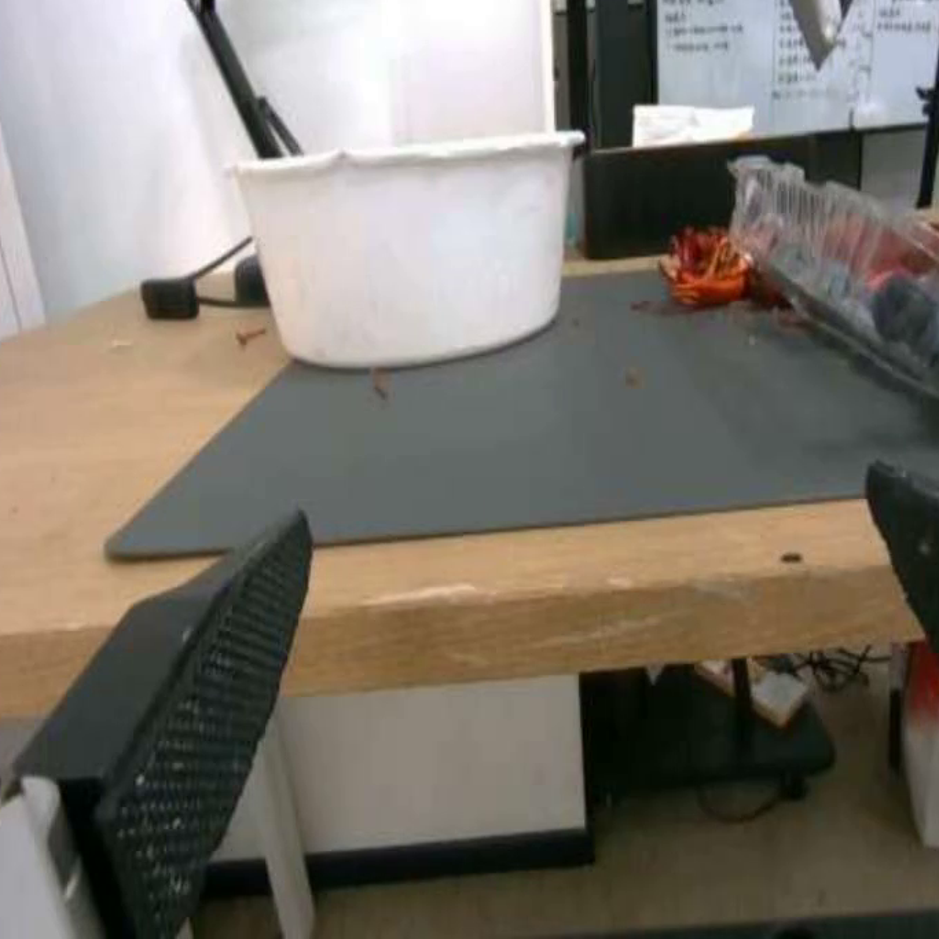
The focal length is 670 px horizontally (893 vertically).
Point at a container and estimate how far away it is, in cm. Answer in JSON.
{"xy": [417, 253], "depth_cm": 36.1}
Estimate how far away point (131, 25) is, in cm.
75.6
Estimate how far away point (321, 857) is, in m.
1.066
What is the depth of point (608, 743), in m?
1.190
